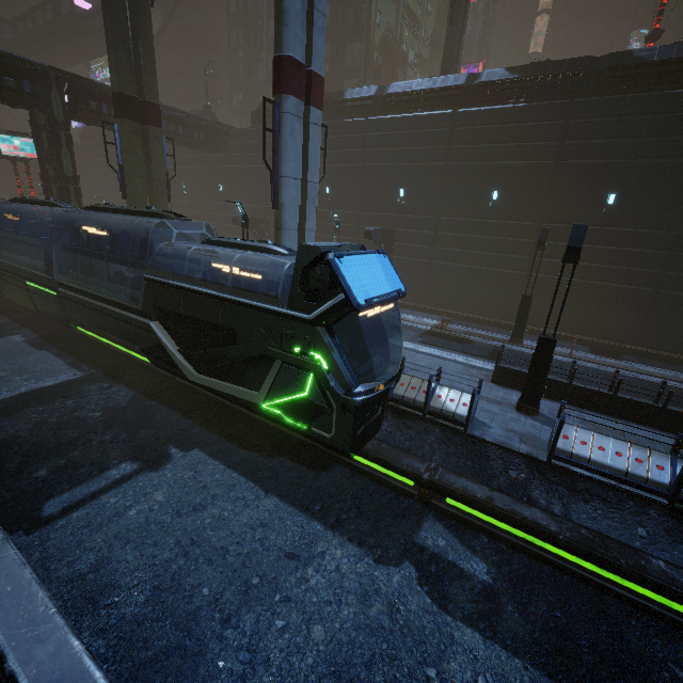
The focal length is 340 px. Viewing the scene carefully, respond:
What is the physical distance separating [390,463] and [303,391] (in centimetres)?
285

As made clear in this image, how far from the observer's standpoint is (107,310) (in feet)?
40.1

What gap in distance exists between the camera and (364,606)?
19.7 ft

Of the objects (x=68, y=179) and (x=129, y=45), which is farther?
(x=68, y=179)

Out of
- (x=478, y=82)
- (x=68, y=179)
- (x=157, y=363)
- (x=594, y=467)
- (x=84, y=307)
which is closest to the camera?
(x=594, y=467)

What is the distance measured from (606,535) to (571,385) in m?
5.48

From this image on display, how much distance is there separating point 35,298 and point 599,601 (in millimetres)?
22391

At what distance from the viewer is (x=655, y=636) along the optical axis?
5895 mm

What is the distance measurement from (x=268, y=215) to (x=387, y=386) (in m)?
26.0

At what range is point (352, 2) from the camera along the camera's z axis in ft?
107

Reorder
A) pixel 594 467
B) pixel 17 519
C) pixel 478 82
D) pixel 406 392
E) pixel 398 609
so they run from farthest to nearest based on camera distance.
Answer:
pixel 478 82, pixel 406 392, pixel 594 467, pixel 17 519, pixel 398 609

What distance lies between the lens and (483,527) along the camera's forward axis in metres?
7.59

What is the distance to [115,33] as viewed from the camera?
615 inches

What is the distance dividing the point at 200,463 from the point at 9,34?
70591mm

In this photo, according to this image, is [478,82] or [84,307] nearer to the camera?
[84,307]

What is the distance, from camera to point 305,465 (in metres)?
9.29

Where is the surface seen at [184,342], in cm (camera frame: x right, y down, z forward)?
(-474, 2, 1027)

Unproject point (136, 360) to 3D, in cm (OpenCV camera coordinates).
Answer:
(-864, 79, 1436)

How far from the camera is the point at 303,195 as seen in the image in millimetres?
13625

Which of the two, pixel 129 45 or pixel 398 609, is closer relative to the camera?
pixel 398 609

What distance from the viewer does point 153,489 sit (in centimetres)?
812

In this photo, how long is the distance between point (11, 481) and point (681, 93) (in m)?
28.3

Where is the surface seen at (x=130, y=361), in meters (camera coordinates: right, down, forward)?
(-9.03, 0.85, 14.63)
